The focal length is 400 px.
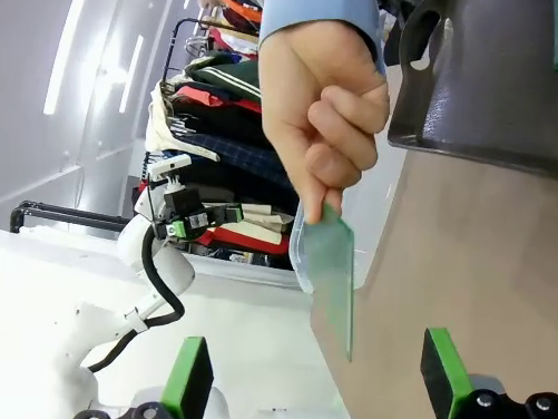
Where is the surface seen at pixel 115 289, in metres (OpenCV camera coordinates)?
(-0.772, 0.364, 1.755)

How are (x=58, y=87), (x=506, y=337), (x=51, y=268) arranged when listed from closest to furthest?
(x=506, y=337)
(x=51, y=268)
(x=58, y=87)

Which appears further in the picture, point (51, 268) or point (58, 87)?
point (58, 87)

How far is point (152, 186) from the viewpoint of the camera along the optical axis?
69.8cm

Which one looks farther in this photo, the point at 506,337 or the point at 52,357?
the point at 52,357

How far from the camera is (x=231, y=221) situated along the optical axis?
64.4 centimetres

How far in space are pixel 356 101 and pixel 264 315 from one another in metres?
1.770

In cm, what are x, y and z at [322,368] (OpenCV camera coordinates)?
(22.2, 83.8, 200.3)

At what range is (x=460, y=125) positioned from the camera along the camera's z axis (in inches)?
15.18

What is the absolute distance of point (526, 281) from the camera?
1.054 ft

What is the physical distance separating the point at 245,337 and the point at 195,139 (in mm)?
974

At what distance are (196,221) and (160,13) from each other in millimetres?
5800

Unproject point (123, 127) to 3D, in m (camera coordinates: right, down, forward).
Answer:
(-2.210, -1.162, 5.325)

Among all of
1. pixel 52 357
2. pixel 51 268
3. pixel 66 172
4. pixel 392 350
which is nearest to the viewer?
pixel 392 350

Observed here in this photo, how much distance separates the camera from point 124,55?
4338mm

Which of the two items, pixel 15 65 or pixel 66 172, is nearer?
pixel 15 65

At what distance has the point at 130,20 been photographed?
13.724 feet

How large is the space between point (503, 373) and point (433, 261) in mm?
192

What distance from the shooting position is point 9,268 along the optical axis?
1683 millimetres

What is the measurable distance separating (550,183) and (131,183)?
20.797ft

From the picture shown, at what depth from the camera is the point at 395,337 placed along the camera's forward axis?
20.98 inches

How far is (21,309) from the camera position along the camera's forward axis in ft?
5.677

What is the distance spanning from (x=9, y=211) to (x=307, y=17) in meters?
2.972
